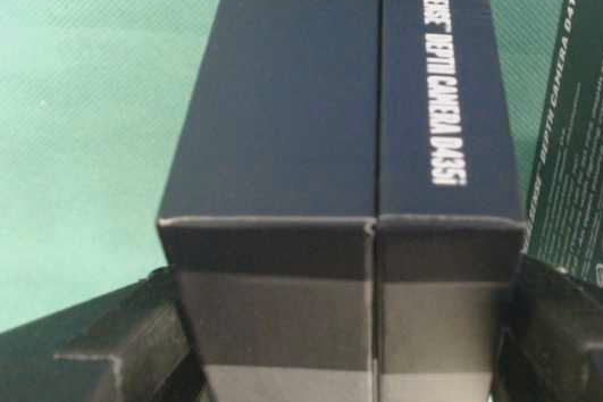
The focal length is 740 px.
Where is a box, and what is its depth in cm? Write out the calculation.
Pixel: (268, 212)
Edges: (159, 214), (374, 217)
Size in the image = sqrt((374 - 159)^2 + (217 - 214)^2) = 215 px
Real size: about 2.6 cm
Distance from the camera = focal length * real size / size in the image = 740 * 2.6 / 215 = 8.9 cm
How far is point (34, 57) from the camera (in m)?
0.226
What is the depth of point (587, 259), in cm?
17.6
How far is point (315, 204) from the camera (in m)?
0.090
